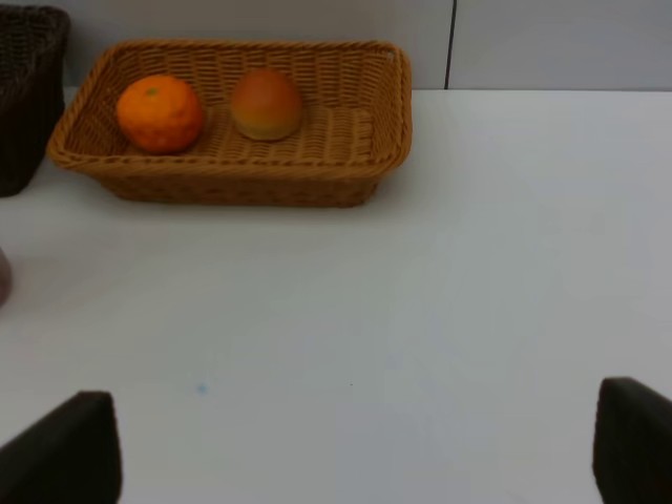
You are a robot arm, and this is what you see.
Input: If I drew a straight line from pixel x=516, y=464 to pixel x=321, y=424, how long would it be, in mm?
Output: 122
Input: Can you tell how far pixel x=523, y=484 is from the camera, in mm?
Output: 384
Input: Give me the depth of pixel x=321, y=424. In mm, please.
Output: 413
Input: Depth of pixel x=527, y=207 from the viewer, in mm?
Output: 545
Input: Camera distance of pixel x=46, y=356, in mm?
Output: 457
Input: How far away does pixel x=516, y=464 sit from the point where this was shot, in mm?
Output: 392
